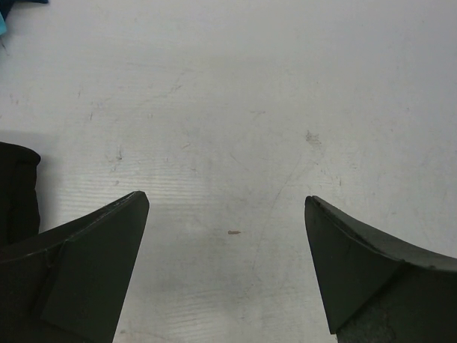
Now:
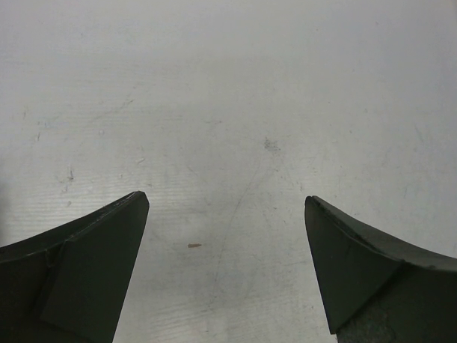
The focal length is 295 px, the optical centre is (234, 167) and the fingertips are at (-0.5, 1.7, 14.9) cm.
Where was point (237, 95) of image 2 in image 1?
[281, 87]
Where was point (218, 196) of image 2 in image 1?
[259, 185]
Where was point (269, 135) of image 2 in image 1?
[311, 128]
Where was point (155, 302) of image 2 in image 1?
[194, 286]
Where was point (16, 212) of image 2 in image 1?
[68, 187]
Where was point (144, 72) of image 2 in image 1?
[192, 59]
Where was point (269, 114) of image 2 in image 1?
[312, 107]
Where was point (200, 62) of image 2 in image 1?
[246, 52]
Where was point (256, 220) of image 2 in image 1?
[295, 212]
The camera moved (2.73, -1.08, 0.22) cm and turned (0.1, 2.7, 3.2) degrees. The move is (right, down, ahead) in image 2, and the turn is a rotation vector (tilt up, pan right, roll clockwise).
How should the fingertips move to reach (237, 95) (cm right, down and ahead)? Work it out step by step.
In image 1: (281, 87)
Lens distortion: small
Corrected for the turn = (281, 87) rotated by (-0.1, -2.7, -3.2) degrees = (262, 86)
Parallax in x = 262 - 237 = 25 px
Pixels from centre = 262 - 234 = 28 px
Depth = (focal length * move right - pixels from centre * move ahead) / parallax = (295 * 2.73 - 28 * 0.22) / 25 = (805.35 - 6.16) / 25 = 799.19 / 25 = 32.0 cm
Right of the camera = (x - centre x) * depth / focal length = (237 - 234) * 32.0 / 295 = 0.3 cm
Down from the camera = (y - centre y) * depth / focal length = (95 - 167) * 32.0 / 295 = -7.8 cm
From the fingertips = (right, down, depth) - fingertips = (0.3, -7.8, 32.0) - (-0.5, 1.7, 14.9) = (0.8, -9.5, 17.1) cm
Between the fingers? no
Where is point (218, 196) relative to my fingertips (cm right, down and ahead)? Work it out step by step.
In image 1: (259, 185)
Lens distortion: small
Corrected for the turn = (259, 185) rotated by (-0.1, -2.7, -3.2) degrees = (246, 184)
Parallax in x = 246 - 218 = 28 px
Pixels from centre = 246 - 234 = 12 px
Depth = (focal length * move right - pixels from centre * move ahead) / parallax = (295 * 2.73 - 12 * 0.22) / 28 = (805.35 - 2.64) / 28 = 802.71 / 28 = 28.7 cm
Right of the camera = (x - centre x) * depth / focal length = (218 - 234) * 28.7 / 295 = -1.6 cm
Down from the camera = (y - centre y) * depth / focal length = (196 - 167) * 28.7 / 295 = 2.8 cm
From the fingertips = (right, down, depth) - fingertips = (-1.6, 2.8, 28.7) - (-0.5, 1.7, 14.9) = (-1.1, 1.1, 13.8) cm
Between the fingers? no
